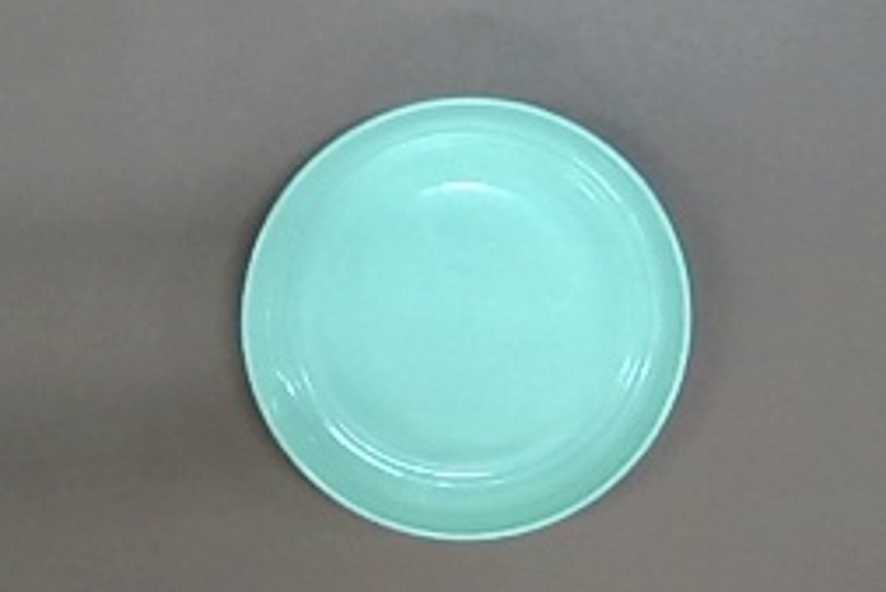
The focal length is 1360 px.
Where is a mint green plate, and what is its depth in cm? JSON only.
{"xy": [471, 285], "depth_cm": 61.5}
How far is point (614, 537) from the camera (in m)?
0.633
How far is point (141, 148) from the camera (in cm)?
60.6
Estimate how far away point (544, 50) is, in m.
0.606
